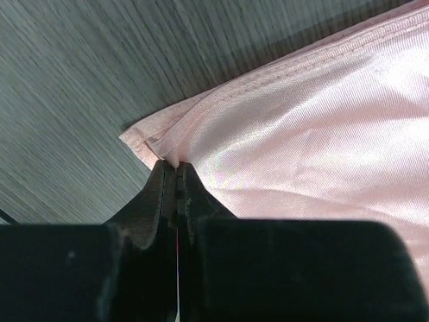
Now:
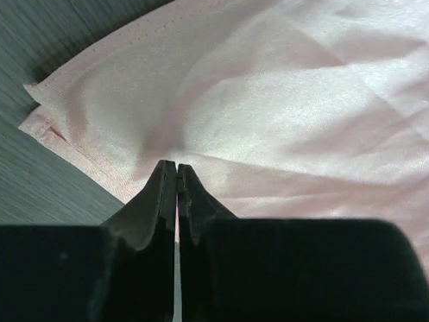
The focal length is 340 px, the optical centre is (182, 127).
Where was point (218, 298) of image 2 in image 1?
on the gripper
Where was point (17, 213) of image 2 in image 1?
[88, 162]
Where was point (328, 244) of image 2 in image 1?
on the gripper
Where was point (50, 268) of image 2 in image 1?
on the gripper
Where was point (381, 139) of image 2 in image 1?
out of view
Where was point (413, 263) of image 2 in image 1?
on the gripper
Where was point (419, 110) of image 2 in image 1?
out of view
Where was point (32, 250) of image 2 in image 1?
on the gripper
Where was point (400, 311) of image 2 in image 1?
on the gripper
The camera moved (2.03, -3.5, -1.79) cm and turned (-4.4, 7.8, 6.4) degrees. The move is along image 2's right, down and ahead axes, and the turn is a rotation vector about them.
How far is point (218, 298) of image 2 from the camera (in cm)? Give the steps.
Same point in image 1: it moves with the camera, so can't triangulate
Depth ≈ 3.1 cm
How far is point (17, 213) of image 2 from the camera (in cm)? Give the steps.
Same point in image 1: (88, 162)
Lens distortion: small
With the camera's turn undone = (88, 162) rotated by (4.4, -7.8, -6.4) degrees = (40, 150)
Parallax in y = 150 - 213 = -63 px
Pixels from centre = 150 - 127 = 23 px
Depth = (focal length · move down - pixels from centre · move ahead) / parallax = (340 · (-3.5) - 23 · (-1.79)) / (-63) = (-1190 - (-41.17)) / (-63) = -1148.83 / (-63) = 18.2 cm
